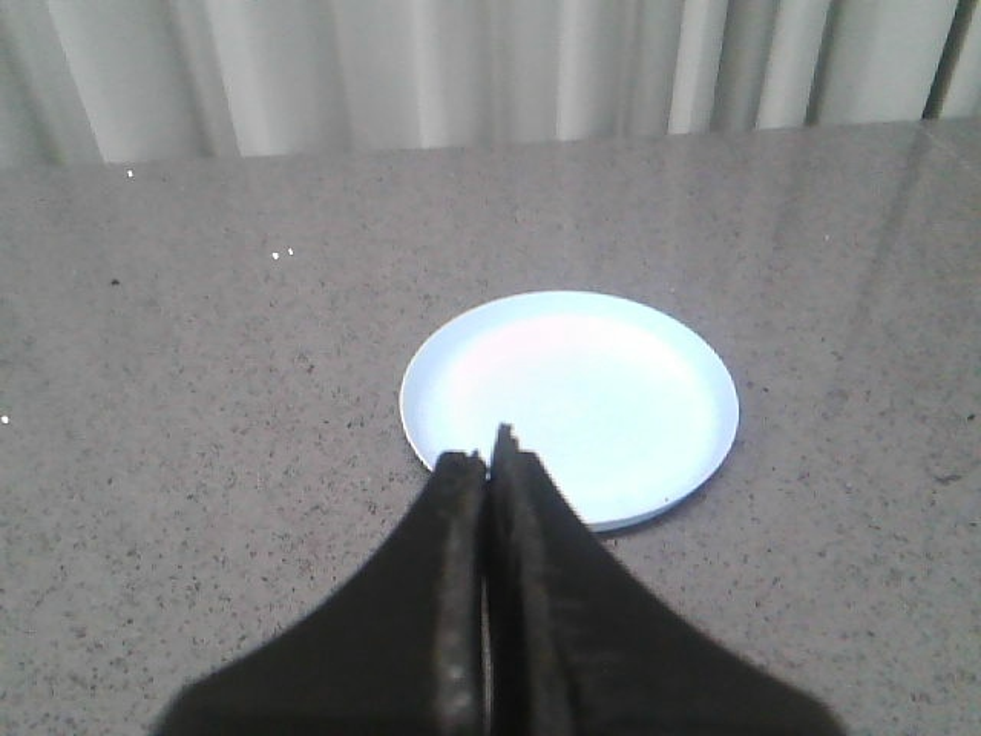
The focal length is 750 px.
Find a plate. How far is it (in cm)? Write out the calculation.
Location: (624, 402)
Edges: (423, 344), (724, 456)
Size in the image = √((724 - 423)² + (456 - 344)²) = 321 px
Actual size ≈ 18.3 cm
Distance = focal length × actual size / size in the image = 750 × 18.3 / 321 = 42.8 cm
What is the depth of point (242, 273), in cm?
55.7
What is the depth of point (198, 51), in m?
0.678
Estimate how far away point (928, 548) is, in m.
0.351
